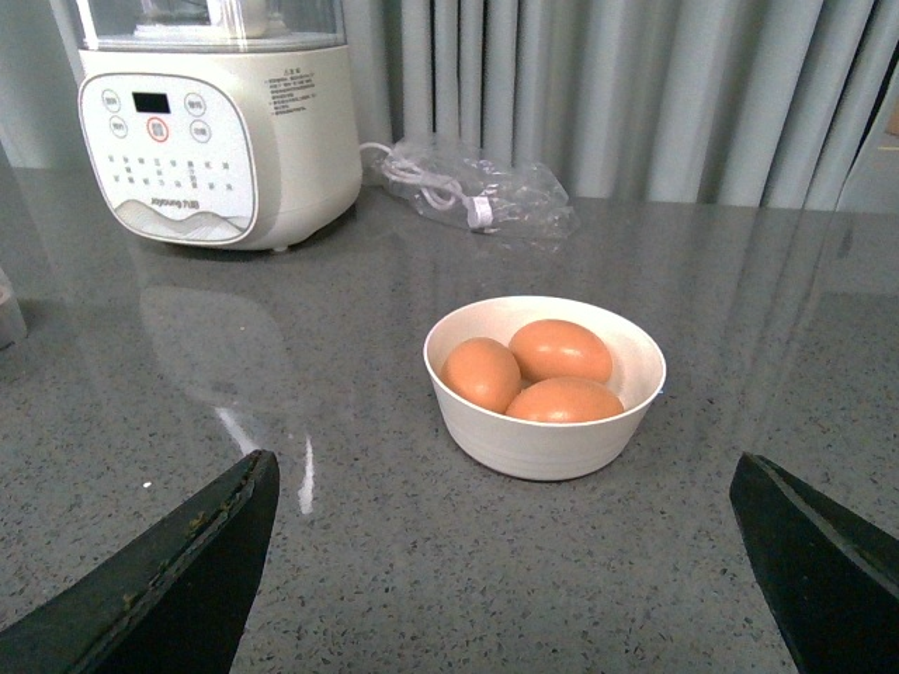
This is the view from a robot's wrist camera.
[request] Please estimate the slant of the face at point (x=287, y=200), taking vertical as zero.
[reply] 3 deg
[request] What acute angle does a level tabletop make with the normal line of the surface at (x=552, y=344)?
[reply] 60 deg
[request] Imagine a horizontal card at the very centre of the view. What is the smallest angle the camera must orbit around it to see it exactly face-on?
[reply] 60 deg
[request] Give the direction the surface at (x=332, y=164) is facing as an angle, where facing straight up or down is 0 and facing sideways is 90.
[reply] 89 deg
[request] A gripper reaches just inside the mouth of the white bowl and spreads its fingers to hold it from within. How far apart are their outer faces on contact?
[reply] 4 inches
